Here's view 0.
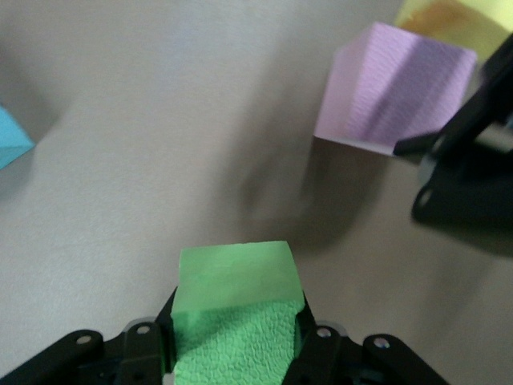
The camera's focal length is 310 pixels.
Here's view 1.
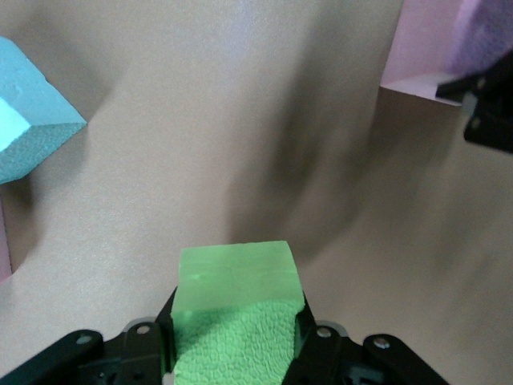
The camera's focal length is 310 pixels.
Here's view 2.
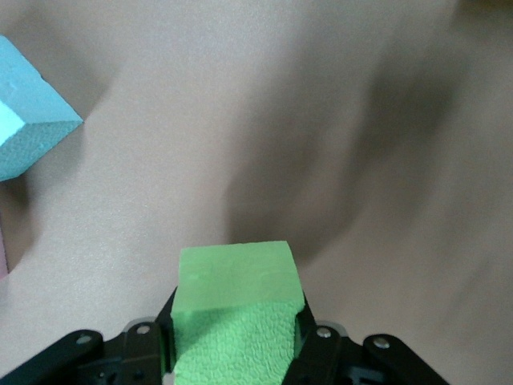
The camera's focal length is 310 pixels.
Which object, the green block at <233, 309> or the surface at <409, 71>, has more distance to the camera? Farther: the surface at <409, 71>
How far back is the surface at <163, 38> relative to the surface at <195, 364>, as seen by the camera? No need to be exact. 59 millimeters more distance.
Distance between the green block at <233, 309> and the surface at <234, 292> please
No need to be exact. They're about 8 millimeters apart.
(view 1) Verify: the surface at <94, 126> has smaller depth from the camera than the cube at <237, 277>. no
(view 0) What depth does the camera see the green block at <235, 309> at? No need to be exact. Roughly 129 millimeters.
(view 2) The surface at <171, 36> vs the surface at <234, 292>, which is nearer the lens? Closer: the surface at <234, 292>
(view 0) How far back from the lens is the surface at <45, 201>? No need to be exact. I'd estimate 222 millimeters.
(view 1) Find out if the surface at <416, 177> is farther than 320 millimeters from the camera no
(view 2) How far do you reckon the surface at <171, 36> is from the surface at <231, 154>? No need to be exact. About 80 millimeters apart.
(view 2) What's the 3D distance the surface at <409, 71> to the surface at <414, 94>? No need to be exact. Just about 16 millimeters.
